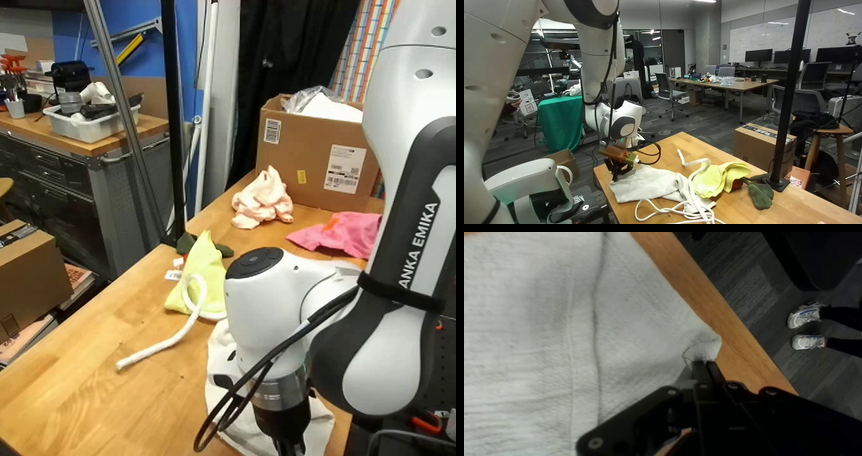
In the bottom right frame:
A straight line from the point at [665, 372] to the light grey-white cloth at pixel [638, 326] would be 4.1 cm long.
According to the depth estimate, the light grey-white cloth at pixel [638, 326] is 16.0 cm from the camera.
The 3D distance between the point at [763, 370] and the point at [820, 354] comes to 185.5 cm.
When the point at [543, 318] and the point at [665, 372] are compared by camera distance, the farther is the point at [665, 372].
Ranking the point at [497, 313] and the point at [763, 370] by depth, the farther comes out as the point at [763, 370].
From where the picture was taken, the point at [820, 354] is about 171.5 cm away.
